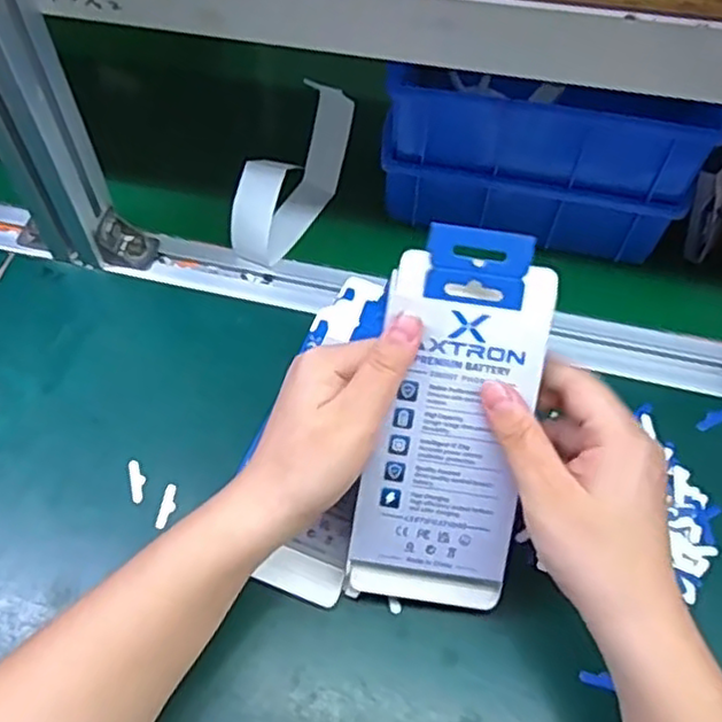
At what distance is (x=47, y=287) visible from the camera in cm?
50.7

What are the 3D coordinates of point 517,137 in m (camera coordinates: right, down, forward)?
(0.097, -0.141, 0.459)

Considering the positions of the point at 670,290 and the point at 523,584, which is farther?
the point at 670,290

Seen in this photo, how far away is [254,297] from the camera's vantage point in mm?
511

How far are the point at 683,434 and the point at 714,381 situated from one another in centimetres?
4.4

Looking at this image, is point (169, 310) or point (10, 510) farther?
point (169, 310)

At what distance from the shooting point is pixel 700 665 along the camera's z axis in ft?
1.027

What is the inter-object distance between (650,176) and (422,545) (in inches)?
10.35

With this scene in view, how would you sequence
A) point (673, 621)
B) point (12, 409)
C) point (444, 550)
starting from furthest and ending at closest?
point (12, 409) > point (444, 550) > point (673, 621)

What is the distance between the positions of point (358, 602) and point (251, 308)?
0.687 ft

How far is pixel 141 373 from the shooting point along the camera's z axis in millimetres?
473

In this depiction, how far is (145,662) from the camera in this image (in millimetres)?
324

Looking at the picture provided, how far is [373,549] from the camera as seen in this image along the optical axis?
37.0 centimetres

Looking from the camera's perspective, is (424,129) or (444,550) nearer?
(444,550)

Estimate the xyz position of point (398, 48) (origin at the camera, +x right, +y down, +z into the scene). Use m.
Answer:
(0.018, -0.155, 0.354)

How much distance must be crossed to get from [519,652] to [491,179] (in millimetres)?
283

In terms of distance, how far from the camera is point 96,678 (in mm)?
315

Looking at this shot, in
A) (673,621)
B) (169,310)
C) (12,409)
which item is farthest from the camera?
(169,310)

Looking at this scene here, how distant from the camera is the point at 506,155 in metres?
0.467

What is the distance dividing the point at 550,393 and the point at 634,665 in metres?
0.123

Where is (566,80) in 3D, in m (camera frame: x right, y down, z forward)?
(0.098, -0.135, 0.352)

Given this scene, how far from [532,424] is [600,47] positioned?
0.601ft

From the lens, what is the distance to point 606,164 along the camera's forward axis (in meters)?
0.455
